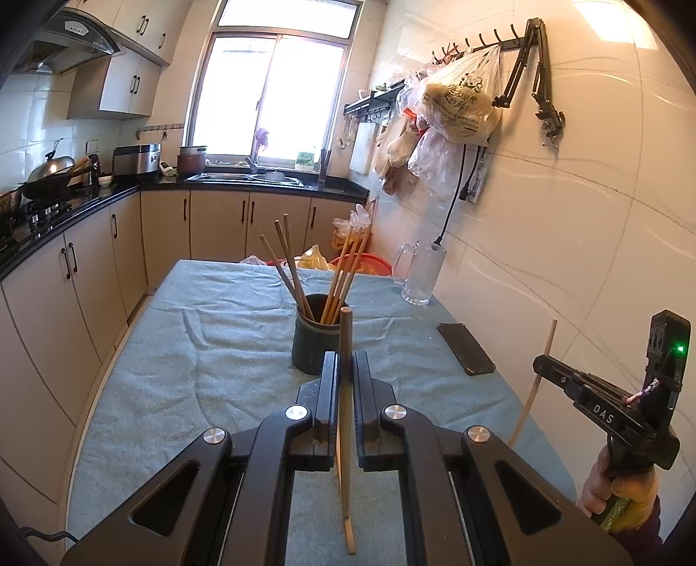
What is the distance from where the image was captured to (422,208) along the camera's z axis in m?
1.00

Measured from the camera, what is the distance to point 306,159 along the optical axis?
186.4 centimetres

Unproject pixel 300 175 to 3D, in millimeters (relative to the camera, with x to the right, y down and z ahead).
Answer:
(-342, -869, 1875)

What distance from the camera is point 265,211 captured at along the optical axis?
4.791 ft

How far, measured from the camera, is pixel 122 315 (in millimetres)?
1116

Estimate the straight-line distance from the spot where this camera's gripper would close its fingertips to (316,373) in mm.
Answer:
279

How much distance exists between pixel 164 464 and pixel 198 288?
1.293 feet

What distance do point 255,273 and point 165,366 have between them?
0.34m

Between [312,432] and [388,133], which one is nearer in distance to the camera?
[312,432]

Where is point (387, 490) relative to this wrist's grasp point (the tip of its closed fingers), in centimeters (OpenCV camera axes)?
(4.9, 19.6, 11.4)

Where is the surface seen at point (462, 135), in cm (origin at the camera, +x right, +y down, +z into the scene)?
(32.8, -43.6, 61.0)

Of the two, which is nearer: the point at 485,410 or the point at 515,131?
the point at 485,410

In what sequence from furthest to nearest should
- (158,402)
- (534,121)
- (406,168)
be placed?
(406,168) → (534,121) → (158,402)

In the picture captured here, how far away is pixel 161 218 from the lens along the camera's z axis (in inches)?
50.75

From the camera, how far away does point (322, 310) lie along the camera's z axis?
407 mm

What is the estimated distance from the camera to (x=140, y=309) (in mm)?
1346

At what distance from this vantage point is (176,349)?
0.36m

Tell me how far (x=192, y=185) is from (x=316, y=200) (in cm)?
75.1

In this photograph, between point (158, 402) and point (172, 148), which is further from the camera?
point (172, 148)

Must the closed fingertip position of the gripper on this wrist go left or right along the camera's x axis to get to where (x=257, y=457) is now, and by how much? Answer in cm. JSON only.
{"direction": "left", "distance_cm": 2.3}

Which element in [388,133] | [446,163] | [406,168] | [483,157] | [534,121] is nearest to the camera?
[534,121]

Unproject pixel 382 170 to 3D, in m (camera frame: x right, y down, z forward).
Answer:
(0.164, -0.546, 1.125)

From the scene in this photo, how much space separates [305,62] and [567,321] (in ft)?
7.44

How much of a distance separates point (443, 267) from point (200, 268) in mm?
744

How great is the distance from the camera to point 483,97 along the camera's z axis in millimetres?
507

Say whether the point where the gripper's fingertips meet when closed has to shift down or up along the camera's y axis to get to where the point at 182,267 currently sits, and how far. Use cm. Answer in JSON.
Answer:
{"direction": "up", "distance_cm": 9.2}

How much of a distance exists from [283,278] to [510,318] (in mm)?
563
